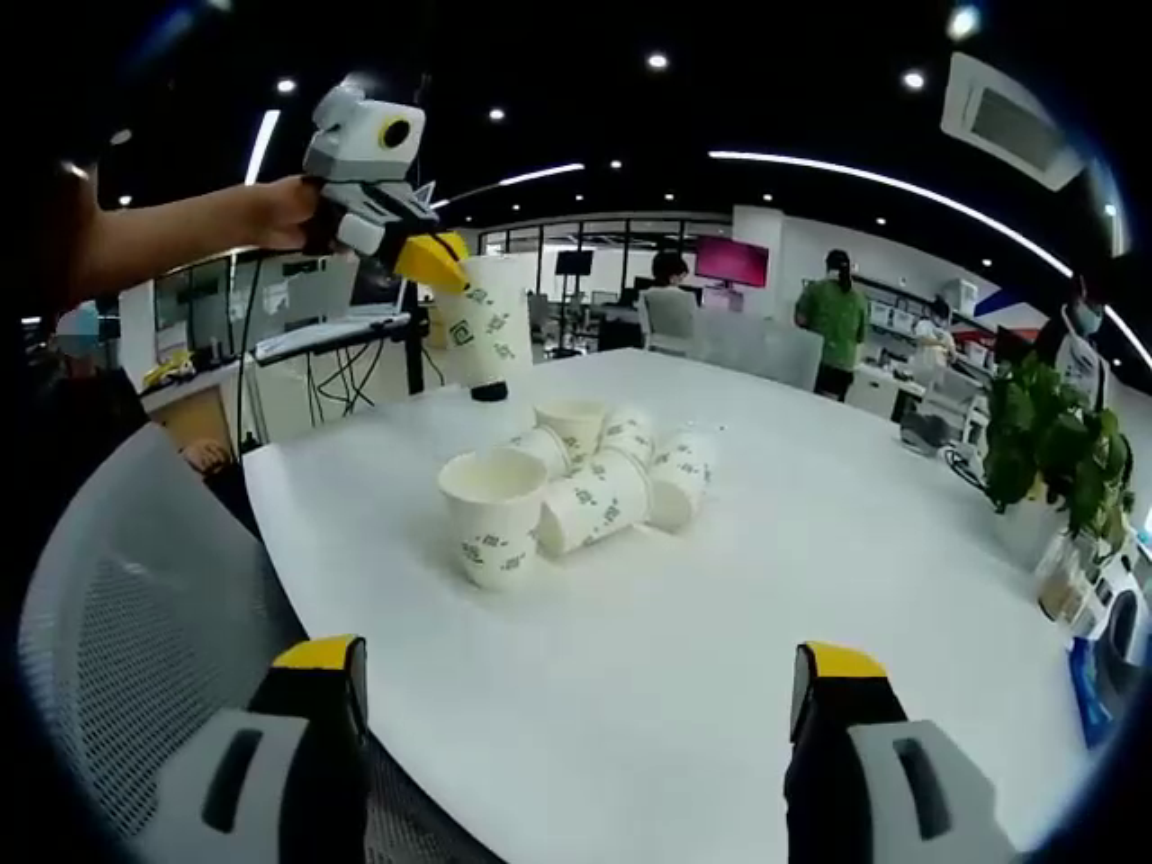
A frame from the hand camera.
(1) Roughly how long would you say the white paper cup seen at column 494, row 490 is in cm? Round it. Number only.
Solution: 10
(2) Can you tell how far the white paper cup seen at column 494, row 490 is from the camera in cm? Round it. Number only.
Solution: 27
